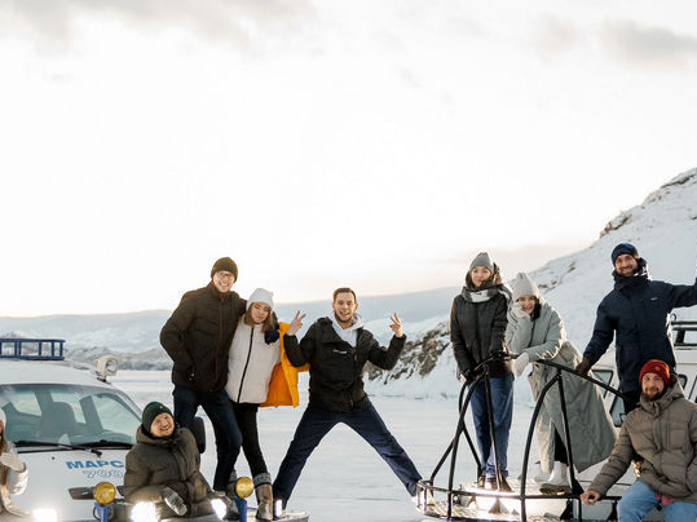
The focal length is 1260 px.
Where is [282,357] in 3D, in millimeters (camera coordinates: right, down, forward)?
(-480, 706, 9202)

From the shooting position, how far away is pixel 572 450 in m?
8.39

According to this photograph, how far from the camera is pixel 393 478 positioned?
17.4 metres

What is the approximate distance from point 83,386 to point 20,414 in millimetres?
663

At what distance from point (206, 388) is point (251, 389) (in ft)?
1.05

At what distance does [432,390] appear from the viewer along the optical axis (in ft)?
169

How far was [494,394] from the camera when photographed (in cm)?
944

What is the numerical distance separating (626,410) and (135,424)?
3.68 metres

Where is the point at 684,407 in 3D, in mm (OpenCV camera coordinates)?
(2003, 874, 7403)

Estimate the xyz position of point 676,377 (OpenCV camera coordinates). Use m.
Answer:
(2.08, 0.74, 7.88)

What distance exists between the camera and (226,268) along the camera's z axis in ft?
30.2

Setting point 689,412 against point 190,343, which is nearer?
point 689,412

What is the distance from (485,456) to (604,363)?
1.16 meters

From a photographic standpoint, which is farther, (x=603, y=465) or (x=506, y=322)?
(x=506, y=322)

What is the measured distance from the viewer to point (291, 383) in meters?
9.29

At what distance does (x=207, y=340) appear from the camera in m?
8.97

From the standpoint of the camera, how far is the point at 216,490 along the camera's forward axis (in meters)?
9.00

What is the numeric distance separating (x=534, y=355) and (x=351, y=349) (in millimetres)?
1402

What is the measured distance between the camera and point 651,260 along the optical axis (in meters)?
62.0

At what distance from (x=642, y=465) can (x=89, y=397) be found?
422 centimetres
